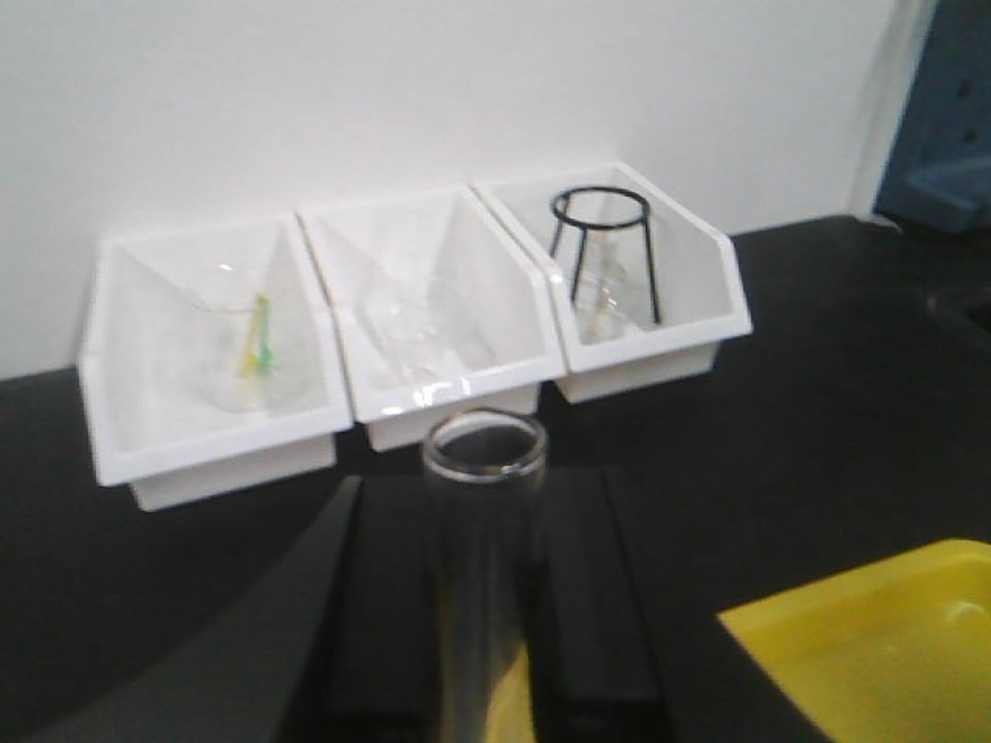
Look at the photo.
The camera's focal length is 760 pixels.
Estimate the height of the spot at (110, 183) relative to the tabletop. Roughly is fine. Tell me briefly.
It's 6 inches up.
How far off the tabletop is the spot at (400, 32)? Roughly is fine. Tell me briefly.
It's 10 inches up.
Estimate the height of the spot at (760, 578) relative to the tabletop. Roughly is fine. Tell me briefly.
Its height is 0 inches.
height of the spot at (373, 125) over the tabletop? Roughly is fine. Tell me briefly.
Its height is 7 inches.
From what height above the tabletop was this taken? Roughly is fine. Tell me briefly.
It's 16 inches up.
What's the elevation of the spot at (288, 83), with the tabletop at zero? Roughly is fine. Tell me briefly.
It's 9 inches up.
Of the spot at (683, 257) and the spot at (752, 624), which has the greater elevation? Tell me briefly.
The spot at (683, 257) is higher.
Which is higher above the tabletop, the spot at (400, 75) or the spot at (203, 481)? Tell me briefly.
It's the spot at (400, 75).
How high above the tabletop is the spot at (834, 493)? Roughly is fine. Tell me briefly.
Its height is 0 inches.
